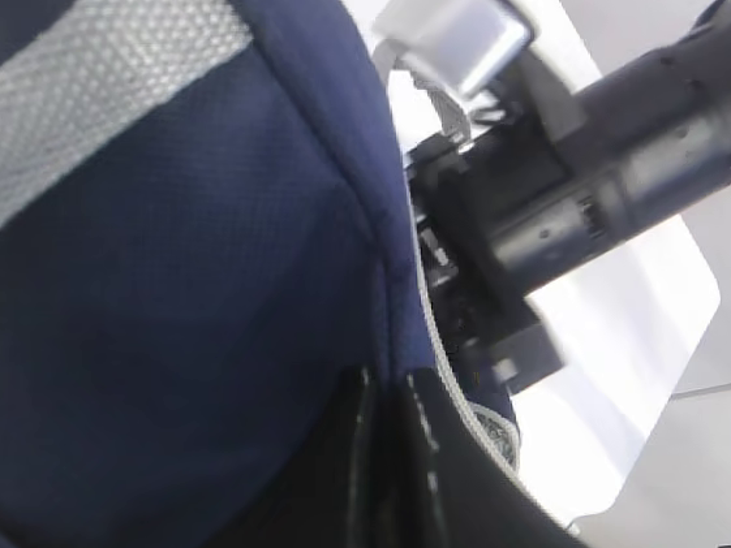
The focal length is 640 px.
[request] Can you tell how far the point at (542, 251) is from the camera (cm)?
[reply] 20.8 centimetres
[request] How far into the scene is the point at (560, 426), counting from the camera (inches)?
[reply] 19.1 inches
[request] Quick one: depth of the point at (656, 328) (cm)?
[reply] 62.8 centimetres
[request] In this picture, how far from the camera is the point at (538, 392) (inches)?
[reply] 19.0 inches
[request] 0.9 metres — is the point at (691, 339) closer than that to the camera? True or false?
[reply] true
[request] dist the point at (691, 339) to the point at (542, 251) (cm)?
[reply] 54.2 centimetres
